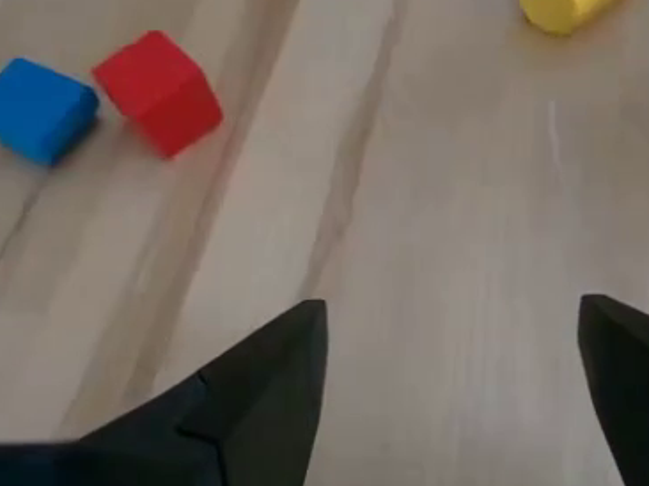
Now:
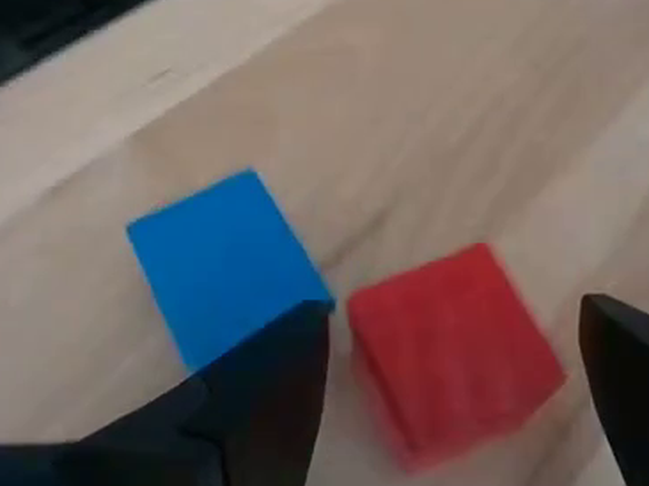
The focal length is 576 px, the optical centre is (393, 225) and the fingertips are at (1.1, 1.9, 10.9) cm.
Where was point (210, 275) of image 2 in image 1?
[21, 106]
